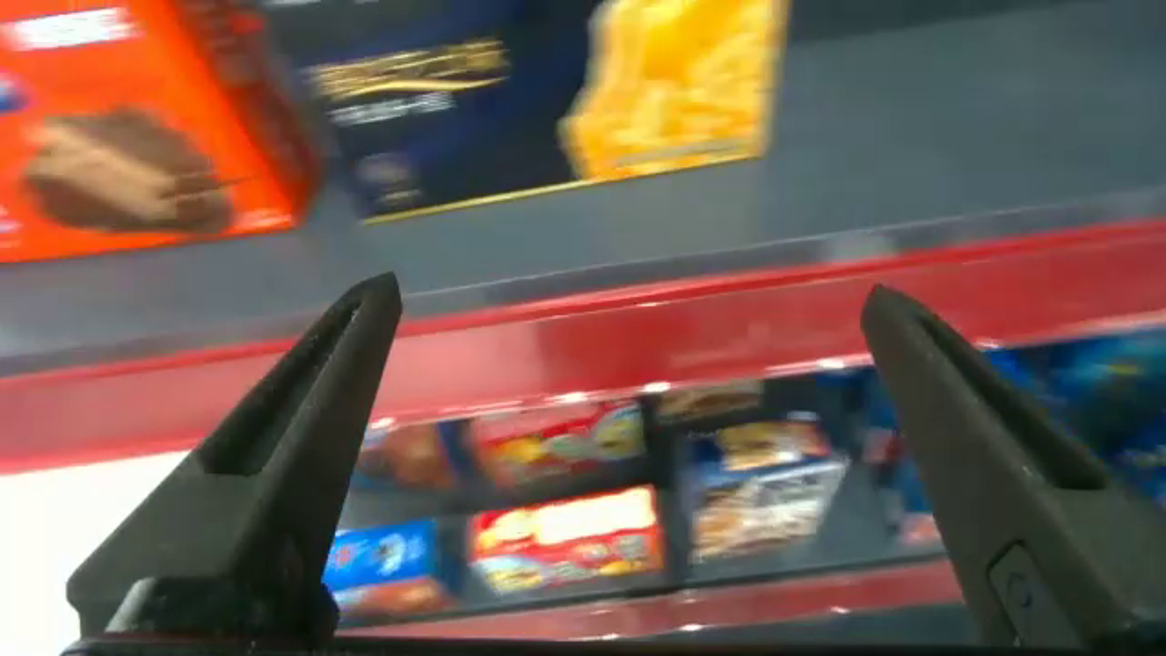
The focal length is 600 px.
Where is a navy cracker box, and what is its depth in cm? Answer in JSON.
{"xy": [496, 99], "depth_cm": 19.7}
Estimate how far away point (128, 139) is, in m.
0.20
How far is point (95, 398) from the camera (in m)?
0.21
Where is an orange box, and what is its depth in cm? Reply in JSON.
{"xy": [155, 155], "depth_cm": 20.6}
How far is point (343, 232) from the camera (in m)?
0.23
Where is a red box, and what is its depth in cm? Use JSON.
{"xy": [580, 538], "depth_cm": 45.5}
